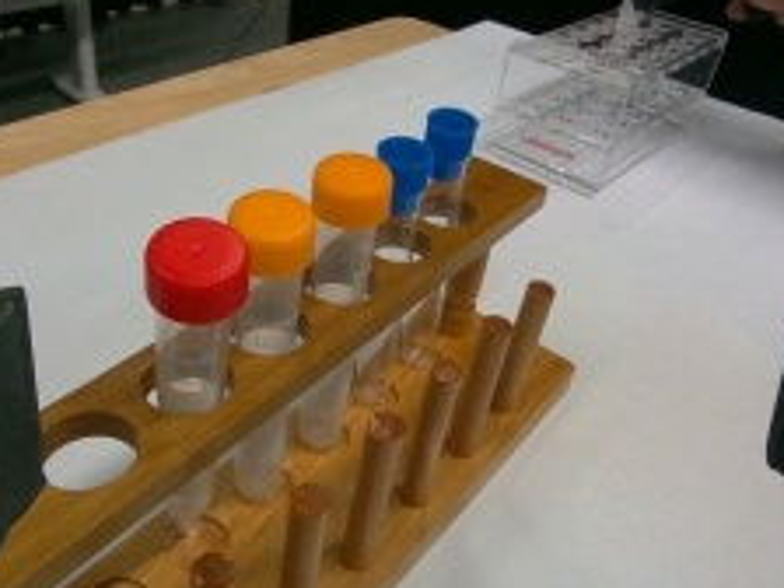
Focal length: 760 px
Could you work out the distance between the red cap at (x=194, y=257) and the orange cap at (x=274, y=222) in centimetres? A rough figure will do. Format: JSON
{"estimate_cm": 3}
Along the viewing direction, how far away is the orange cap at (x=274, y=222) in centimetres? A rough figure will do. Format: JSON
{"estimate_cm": 17}
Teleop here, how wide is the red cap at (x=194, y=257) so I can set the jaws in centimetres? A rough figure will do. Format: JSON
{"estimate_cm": 2}
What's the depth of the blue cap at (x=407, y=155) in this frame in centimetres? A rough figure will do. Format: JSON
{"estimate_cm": 22}
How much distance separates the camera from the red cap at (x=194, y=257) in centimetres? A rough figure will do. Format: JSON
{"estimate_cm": 15}
